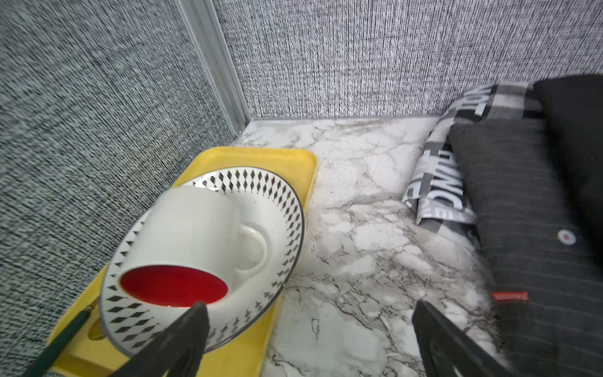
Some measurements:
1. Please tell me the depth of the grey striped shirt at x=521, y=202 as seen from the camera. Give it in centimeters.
19.4 cm
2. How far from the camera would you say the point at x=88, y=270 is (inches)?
10.3 in
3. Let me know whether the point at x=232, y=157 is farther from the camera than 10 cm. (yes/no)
Yes
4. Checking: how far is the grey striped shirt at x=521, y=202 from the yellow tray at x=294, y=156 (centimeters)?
26.9 cm
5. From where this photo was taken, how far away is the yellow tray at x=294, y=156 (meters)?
0.338 m
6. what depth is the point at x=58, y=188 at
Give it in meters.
0.233 m
